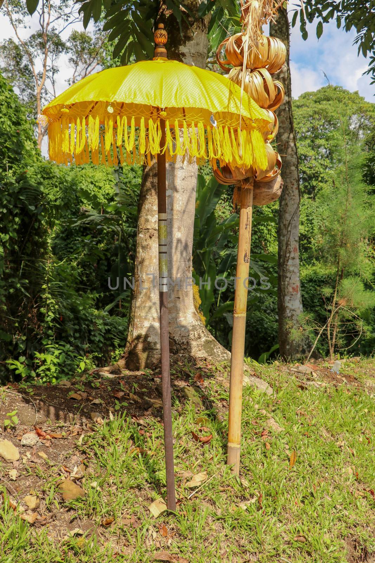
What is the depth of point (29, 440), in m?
2.557
